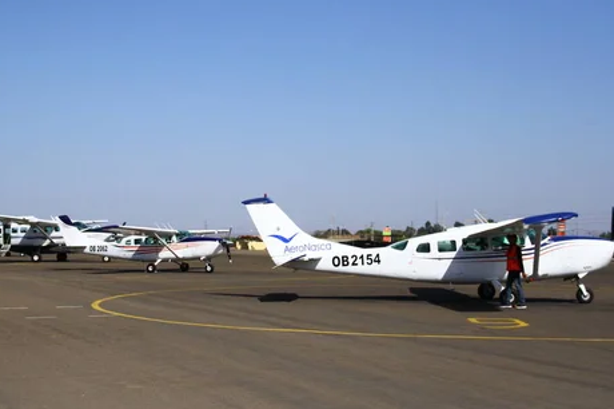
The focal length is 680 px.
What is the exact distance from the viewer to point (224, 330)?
14728 mm

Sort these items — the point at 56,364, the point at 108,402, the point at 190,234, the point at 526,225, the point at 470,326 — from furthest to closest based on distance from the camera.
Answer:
the point at 190,234, the point at 526,225, the point at 470,326, the point at 56,364, the point at 108,402

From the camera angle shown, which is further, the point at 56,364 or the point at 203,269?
the point at 203,269

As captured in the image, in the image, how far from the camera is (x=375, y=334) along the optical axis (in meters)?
14.2

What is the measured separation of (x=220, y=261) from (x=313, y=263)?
36.0 m

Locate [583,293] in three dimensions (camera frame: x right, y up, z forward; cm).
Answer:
(846, -271, 2101)

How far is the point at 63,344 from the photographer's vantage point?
41.8 feet

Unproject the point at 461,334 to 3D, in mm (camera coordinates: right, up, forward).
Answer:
(3189, -2694, 14214)

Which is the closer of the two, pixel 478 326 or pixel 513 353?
pixel 513 353

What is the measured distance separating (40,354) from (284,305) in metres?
9.57

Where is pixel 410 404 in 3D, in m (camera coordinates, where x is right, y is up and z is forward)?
(1.22, -2.36, 8.13)

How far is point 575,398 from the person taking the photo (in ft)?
27.6

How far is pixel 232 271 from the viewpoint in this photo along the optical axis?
129ft

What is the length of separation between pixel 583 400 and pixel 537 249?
12.4 m

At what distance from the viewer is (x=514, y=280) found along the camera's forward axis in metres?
19.5

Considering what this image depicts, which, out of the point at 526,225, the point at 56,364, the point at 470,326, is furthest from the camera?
the point at 526,225

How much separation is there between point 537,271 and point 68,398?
15833mm

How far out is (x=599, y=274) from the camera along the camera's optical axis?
38.6m

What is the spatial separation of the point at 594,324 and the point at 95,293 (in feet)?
54.2

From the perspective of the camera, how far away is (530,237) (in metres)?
21.4

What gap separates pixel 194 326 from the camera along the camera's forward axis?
1542 centimetres

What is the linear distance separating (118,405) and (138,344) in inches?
192

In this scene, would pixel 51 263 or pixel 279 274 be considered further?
pixel 51 263
